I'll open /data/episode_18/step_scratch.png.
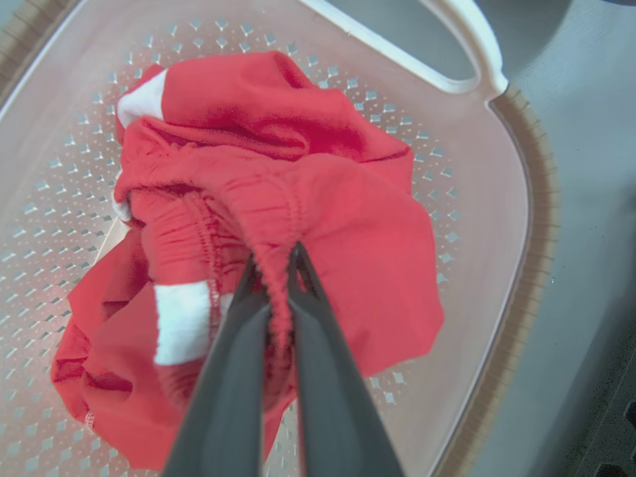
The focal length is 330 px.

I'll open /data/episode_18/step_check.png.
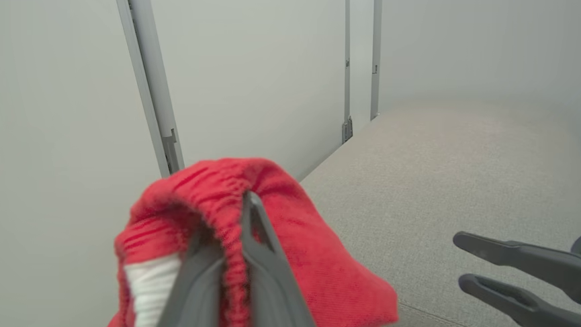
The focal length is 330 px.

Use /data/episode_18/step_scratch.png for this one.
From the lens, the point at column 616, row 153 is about 374mm away.
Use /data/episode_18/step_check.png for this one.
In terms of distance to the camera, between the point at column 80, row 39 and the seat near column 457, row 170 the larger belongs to the seat near column 457, row 170.
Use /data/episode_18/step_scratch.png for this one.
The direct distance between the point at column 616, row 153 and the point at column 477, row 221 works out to 330mm.
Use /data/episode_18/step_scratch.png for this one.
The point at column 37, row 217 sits 164mm from the camera.
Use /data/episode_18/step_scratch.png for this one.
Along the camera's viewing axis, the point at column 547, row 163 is 144mm out.
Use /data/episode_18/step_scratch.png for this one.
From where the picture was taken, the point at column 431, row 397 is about 167mm away.
